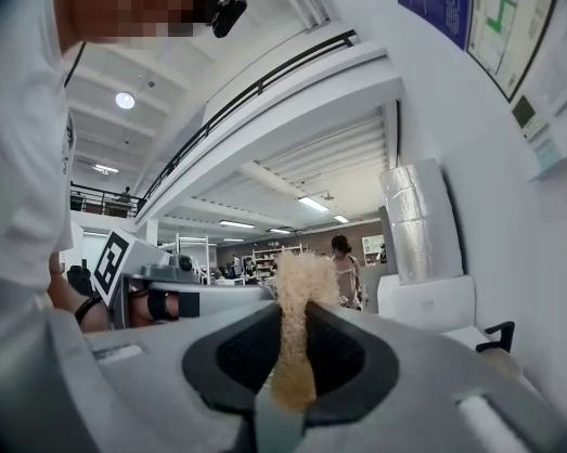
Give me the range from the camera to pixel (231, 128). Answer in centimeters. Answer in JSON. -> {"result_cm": 165.7}
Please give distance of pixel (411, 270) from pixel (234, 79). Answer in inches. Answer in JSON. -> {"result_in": 170.1}
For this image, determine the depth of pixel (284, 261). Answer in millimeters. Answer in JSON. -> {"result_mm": 111}
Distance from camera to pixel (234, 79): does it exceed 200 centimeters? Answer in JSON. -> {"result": true}
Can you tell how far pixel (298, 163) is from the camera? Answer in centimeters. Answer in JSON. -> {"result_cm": 247.7}
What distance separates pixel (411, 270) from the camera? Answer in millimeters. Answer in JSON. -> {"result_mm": 718}
